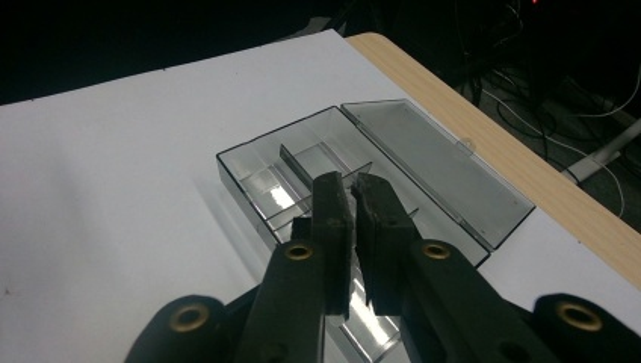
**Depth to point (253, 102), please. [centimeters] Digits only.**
36.1

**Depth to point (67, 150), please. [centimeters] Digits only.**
29.0

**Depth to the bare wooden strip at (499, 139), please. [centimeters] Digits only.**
40.2

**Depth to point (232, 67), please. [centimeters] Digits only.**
39.2

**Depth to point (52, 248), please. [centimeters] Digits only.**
23.7

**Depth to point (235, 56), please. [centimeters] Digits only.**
40.6

